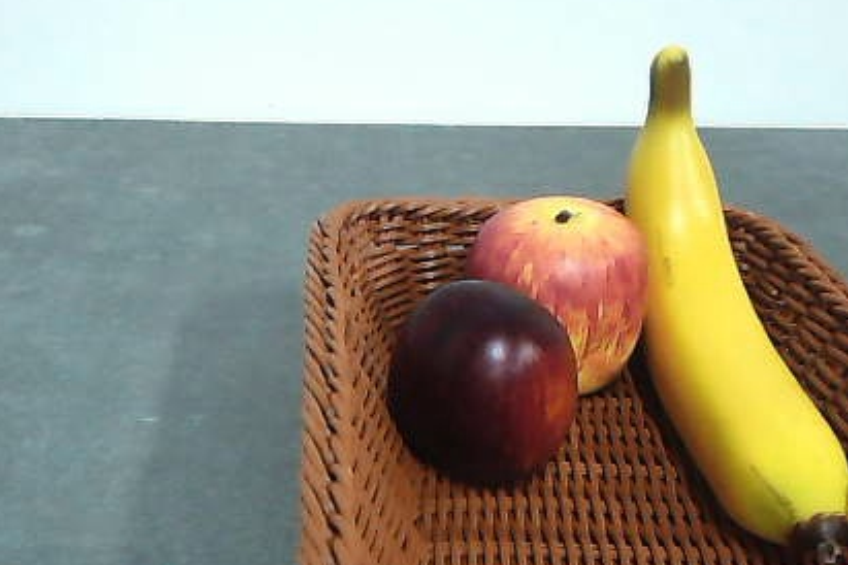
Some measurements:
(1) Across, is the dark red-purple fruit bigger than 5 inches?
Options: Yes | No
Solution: No
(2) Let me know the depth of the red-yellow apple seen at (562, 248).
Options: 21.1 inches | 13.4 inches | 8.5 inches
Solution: 13.4 inches
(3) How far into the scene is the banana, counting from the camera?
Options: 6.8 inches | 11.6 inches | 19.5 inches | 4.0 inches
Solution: 11.6 inches
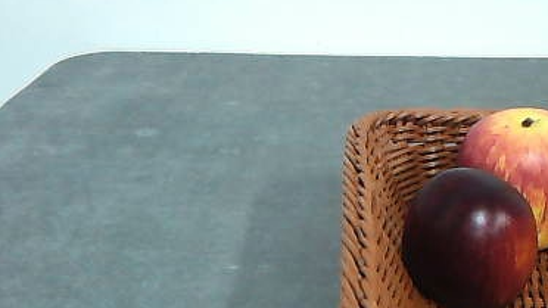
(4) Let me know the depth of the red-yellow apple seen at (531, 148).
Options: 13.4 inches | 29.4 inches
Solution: 13.4 inches
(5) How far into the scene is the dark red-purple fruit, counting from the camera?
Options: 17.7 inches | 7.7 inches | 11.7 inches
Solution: 11.7 inches
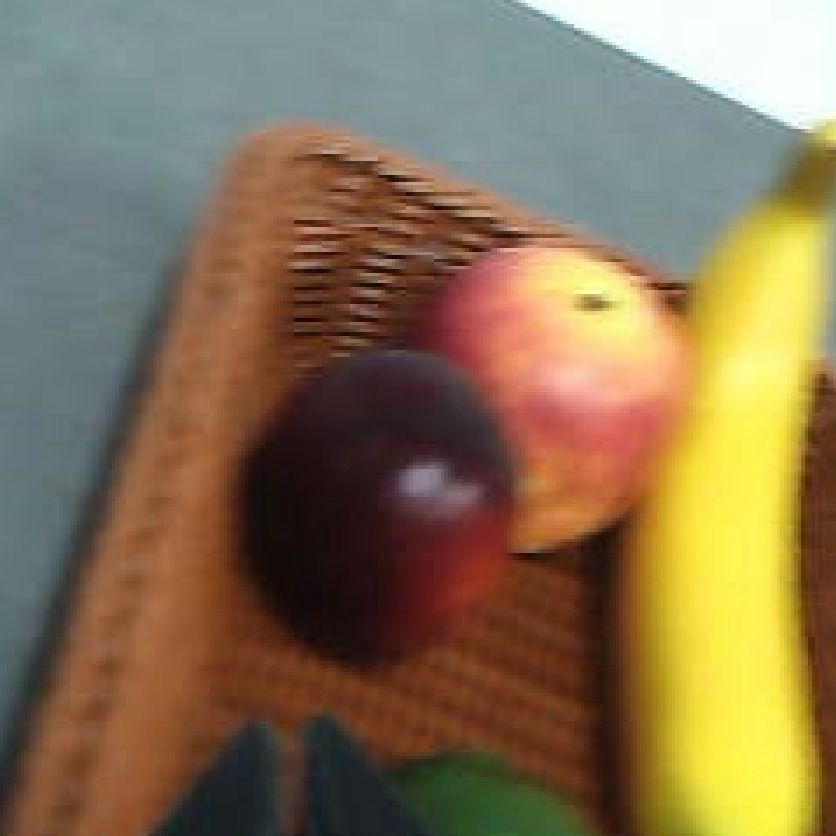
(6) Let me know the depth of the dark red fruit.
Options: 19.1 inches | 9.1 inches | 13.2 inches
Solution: 13.2 inches
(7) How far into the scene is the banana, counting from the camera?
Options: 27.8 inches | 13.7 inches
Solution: 13.7 inches
